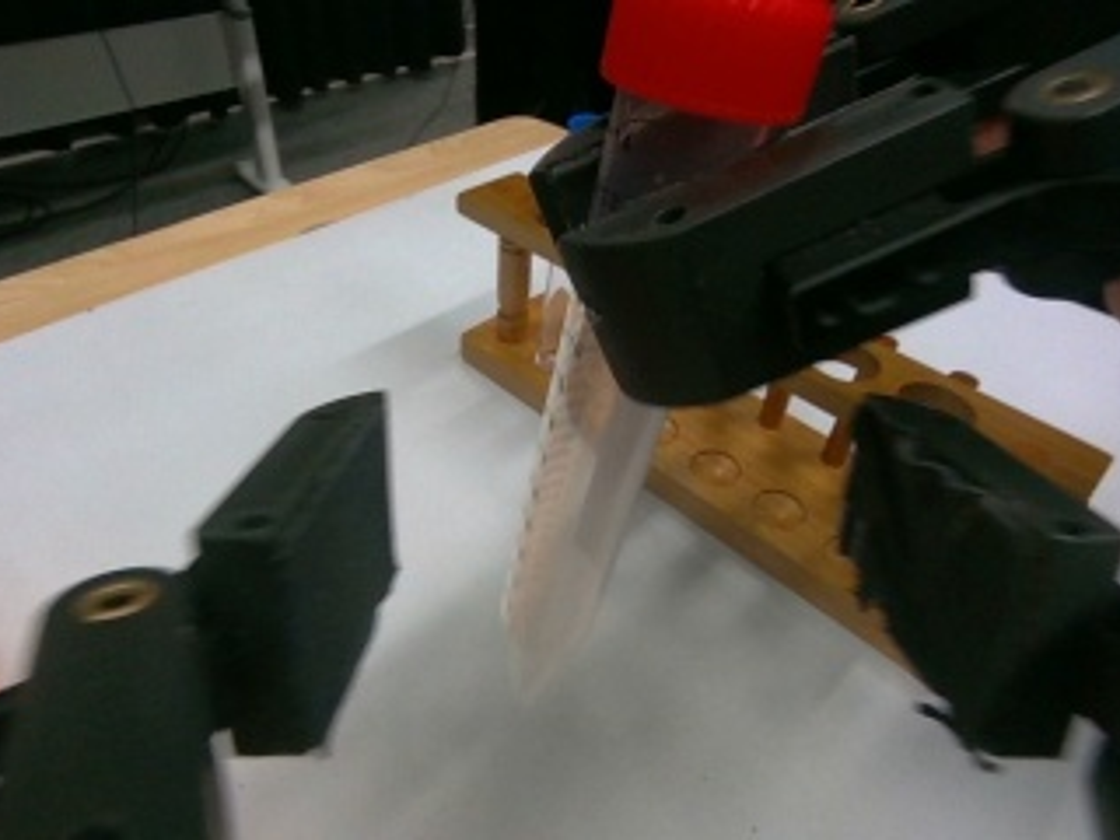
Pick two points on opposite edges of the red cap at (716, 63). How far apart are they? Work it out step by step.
Real size ~ 1.6 cm
Opposite edges: (603, 63), (817, 63)
Size in pixels = 817 - 603 = 214 px
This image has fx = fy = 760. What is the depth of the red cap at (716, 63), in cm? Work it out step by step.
Distance = focal length * real size / size in pixels = 760 * 1.6 / 214 = 5.7 cm
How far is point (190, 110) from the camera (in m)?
2.046
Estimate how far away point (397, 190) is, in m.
0.540
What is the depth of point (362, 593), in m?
0.108
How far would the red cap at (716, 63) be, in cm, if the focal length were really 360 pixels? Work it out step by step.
Distance = focal length * real size / size in pixels = 360 * 1.6 / 214 = 2.7 cm
